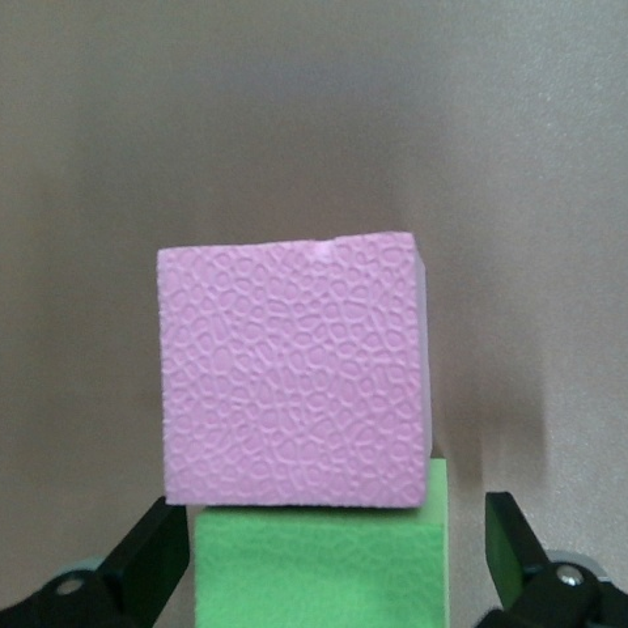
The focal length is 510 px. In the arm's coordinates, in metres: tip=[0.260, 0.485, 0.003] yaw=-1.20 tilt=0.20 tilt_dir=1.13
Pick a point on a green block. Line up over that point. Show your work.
Green block: at (279, 568)
Where the gripper would land: (337, 500)
Error right in the picture ≈ -0.004 m
Error up in the picture ≈ 0.001 m
Picture right, in the arm's axes = (cos(yaw), sin(yaw)) = (cos(-1.20), sin(-1.20)) = (0.362, -0.932)
Picture up, in the arm's axes = (-sin(yaw), cos(yaw)) = (0.932, 0.362)
Move = error right · picture right + error up · picture up = -0.004 · (0.362, -0.932) + 0.001 · (0.932, 0.362) = (-0.001, 0.004) m
New position = tip + move = (0.260, 0.485) + (-0.001, 0.004) = (0.259, 0.489) m
Distance to move = √((-0.001)² + 0.004²) = 0.004 m
Lined up before the move (within 0.02 m)? 0.004 < 0.02, so yes
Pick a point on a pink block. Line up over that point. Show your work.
Pink block: at (296, 353)
Where the gripper would land: (337, 500)
Error right in the picture ≈ 0.002 m
Error up in the picture ≈ 0.051 m
Picture right, in the arm's axes = (cos(yaw), sin(yaw)) = (cos(-1.20), sin(-1.20)) = (0.362, -0.932)
Picture up, in the arm's axes = (-sin(yaw), cos(yaw)) = (0.932, 0.362)
Move = error right · picture right + error up · picture up = 0.002 · (0.362, -0.932) + 0.051 · (0.932, 0.362) = (0.048, 0.017) m
New position = tip + move = (0.260, 0.485) + (0.048, 0.017) = (0.308, 0.502) m
Distance to move = √(0.048² + 0.017²) = 0.051 m
Lined up before the move (within 0.02 m)? 0.051 ≥ 0.02, so no
